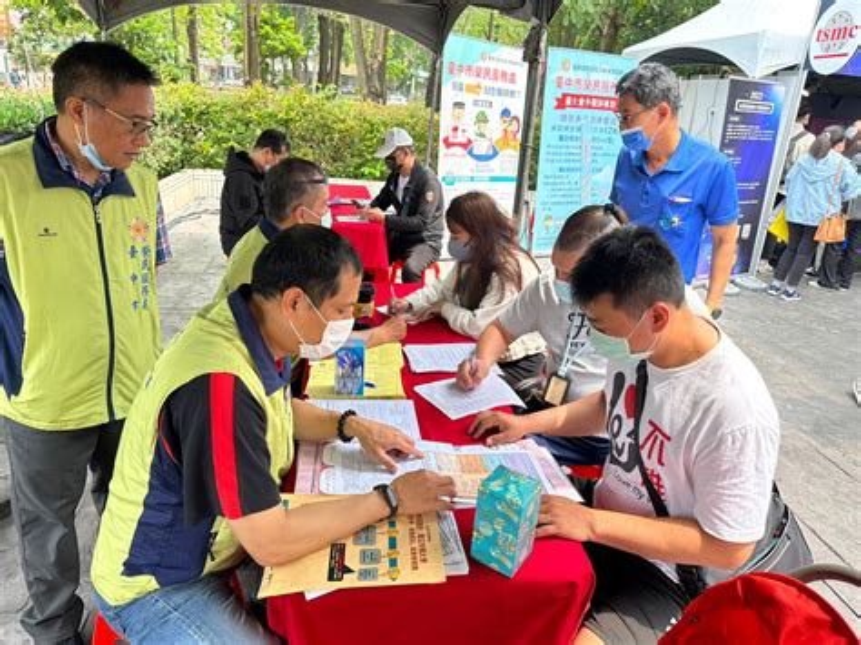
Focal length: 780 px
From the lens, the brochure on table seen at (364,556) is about 3.9 feet away.
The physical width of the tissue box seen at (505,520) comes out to 0.3 feet.
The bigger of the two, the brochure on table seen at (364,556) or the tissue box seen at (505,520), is the brochure on table.
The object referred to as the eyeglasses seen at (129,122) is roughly 0.5 feet long.
